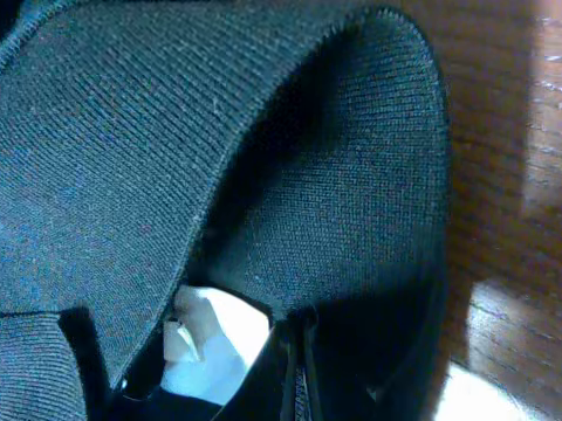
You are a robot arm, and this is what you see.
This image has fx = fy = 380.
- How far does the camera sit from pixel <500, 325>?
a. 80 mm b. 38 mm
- a.
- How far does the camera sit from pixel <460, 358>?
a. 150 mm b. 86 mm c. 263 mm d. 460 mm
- b.
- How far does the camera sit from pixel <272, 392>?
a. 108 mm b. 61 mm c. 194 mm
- b.
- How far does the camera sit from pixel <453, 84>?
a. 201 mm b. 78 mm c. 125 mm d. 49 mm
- b.
